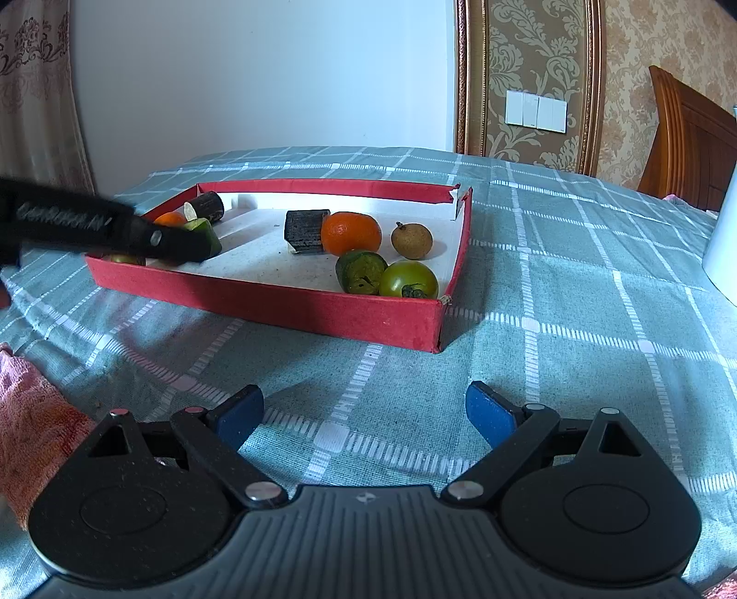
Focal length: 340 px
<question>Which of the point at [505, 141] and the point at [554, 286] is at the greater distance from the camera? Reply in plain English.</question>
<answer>Depth comparison of the point at [505, 141] and the point at [554, 286]: the farther is the point at [505, 141].</answer>
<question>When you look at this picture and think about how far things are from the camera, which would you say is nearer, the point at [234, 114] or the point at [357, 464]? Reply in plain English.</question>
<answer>Between the point at [234, 114] and the point at [357, 464], the one closer to the camera is the point at [357, 464].</answer>
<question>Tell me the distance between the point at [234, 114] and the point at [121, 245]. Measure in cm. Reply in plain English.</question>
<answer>The point at [234, 114] and the point at [121, 245] sit about 94.5 cm from each other.</answer>
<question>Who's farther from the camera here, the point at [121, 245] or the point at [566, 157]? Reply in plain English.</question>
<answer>Depth comparison of the point at [121, 245] and the point at [566, 157]: the farther is the point at [566, 157].</answer>
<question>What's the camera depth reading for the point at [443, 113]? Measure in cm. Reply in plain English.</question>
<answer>The image puts the point at [443, 113] at a depth of 79.8 cm.</answer>
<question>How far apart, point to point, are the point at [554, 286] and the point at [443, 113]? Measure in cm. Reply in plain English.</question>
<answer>The distance of the point at [554, 286] from the point at [443, 113] is about 75.7 cm.</answer>
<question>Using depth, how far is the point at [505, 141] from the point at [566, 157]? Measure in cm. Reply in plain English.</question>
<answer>Straight-line distance, the point at [505, 141] to the point at [566, 157]: 18.6 cm.</answer>
